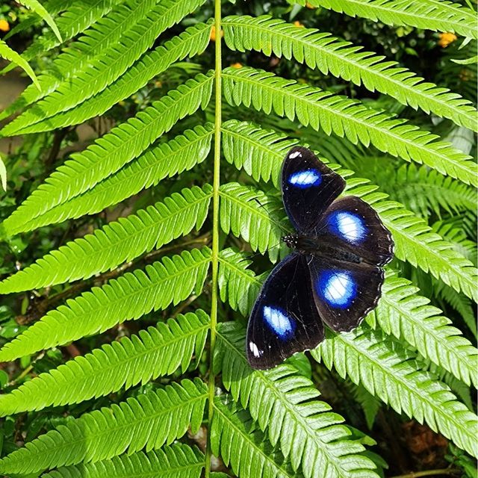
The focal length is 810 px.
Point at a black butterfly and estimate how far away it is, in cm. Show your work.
Pixel: (318, 265)
Edges: (275, 365), (340, 177)
Apparent size = sqrt((340 - 275)^2 + (365 - 177)^2) = 199 px
Physical size ≈ 6.6 cm
Distance = focal length * physical size / apparent size = 810 * 6.6 / 199 = 26.9 cm
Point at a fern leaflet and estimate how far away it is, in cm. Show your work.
Pixel: (346, 65)
Edges: (222, 20), (476, 114)
Apparent size = sqrt((476 - 222)^2 + (114 - 20)^2) = 271 px
Physical size ≈ 9.5 cm
Distance = focal length * physical size / apparent size = 810 * 9.5 / 271 = 28.4 cm
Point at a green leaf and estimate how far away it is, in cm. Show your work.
Pixel: (343, 119)
Edges: (222, 74), (476, 168)
Apparent size = sqrt((476 - 222)^2 + (168 - 74)^2) = 271 px
Physical size ≈ 9.3 cm
Distance = focal length * physical size / apparent size = 810 * 9.3 / 271 = 27.8 cm
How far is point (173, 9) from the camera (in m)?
0.301
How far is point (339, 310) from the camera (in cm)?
25.4
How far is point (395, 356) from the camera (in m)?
0.248
